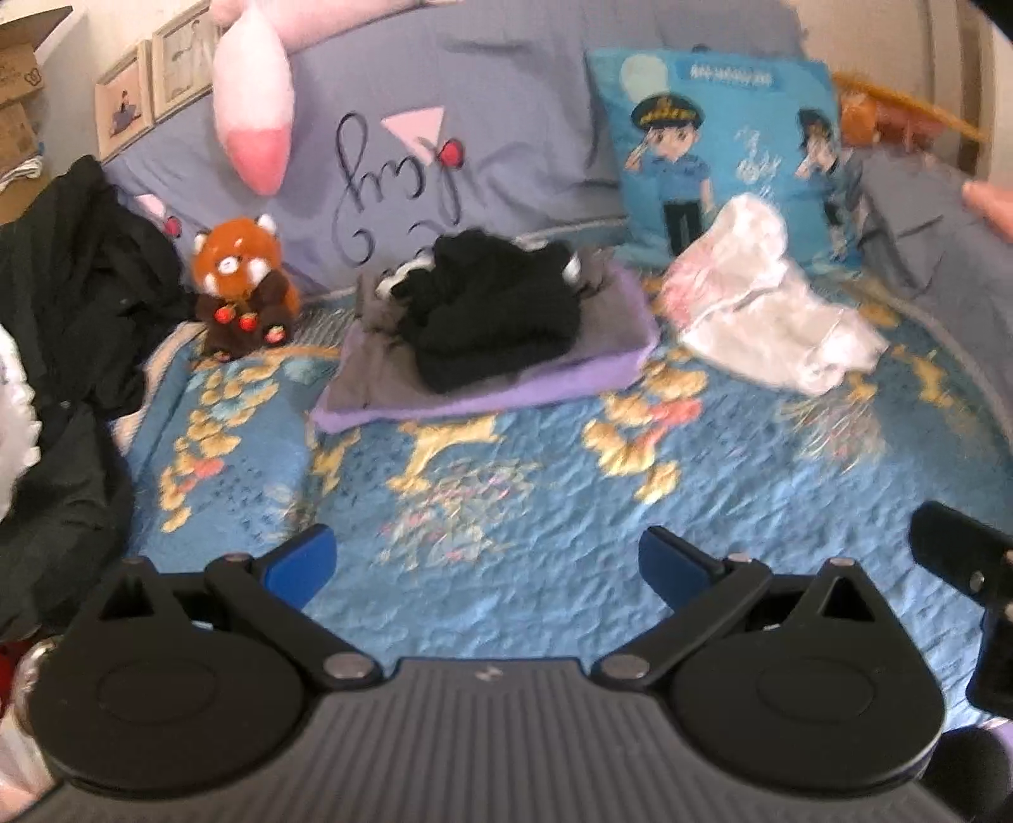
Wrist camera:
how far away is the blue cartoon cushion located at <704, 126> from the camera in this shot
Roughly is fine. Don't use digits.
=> Fifty-two centimetres.
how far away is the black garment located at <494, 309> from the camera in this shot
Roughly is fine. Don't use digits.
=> Forty-four centimetres.
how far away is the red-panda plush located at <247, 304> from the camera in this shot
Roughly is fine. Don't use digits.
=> Sixty-seven centimetres.
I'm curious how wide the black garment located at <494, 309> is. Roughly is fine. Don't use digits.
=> Eighteen centimetres.
